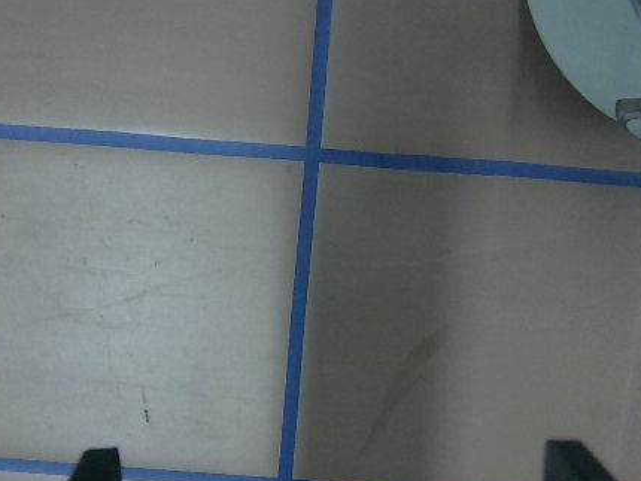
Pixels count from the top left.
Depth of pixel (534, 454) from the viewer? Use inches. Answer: 20.1
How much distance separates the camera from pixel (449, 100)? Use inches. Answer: 18.2
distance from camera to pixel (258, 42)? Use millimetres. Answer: 446
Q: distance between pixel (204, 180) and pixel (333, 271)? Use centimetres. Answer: 10.7
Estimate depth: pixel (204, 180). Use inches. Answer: 18.1
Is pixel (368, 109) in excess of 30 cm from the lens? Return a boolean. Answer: true
